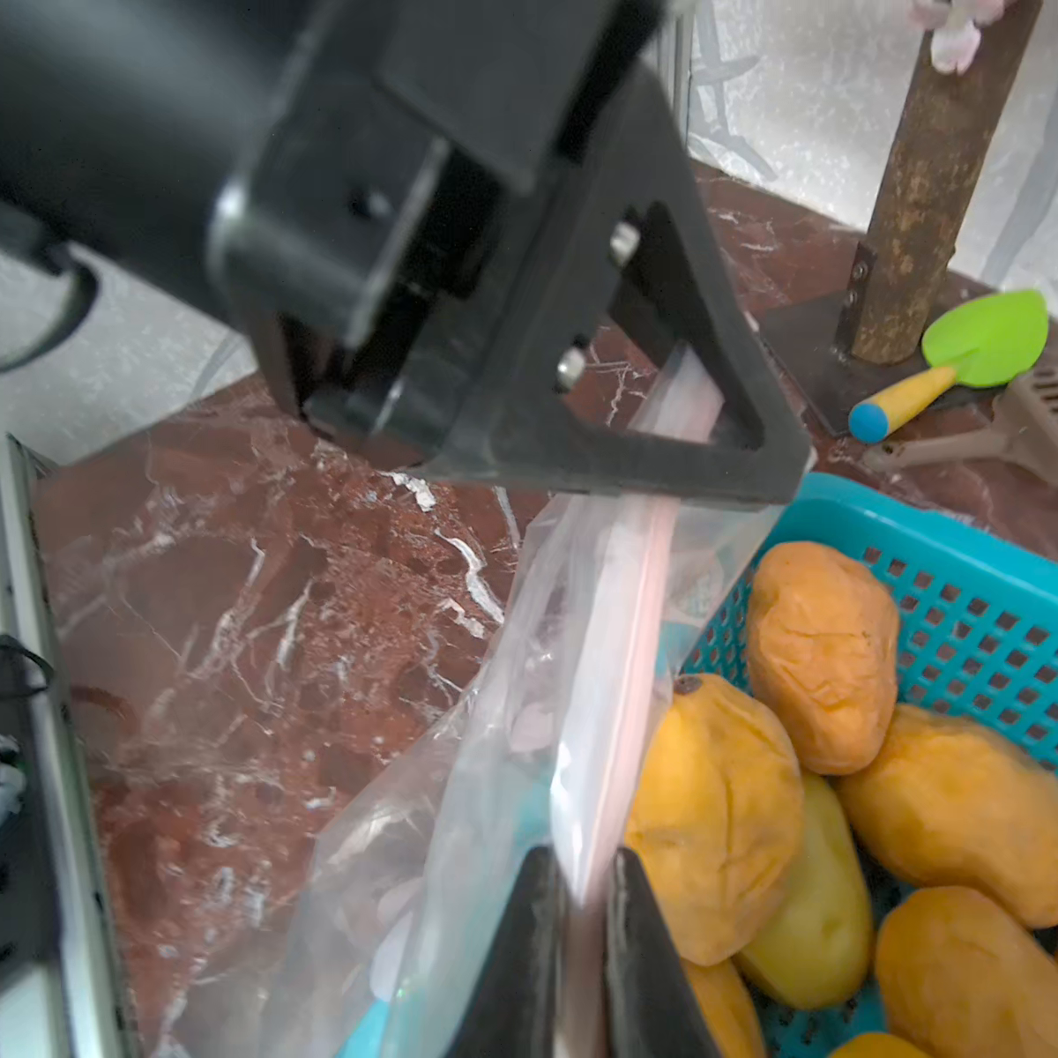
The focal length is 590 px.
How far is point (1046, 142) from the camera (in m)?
0.444
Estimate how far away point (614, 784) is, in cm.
9.0
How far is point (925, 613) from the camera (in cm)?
25.3
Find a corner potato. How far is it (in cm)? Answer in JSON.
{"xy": [822, 611], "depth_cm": 22.4}
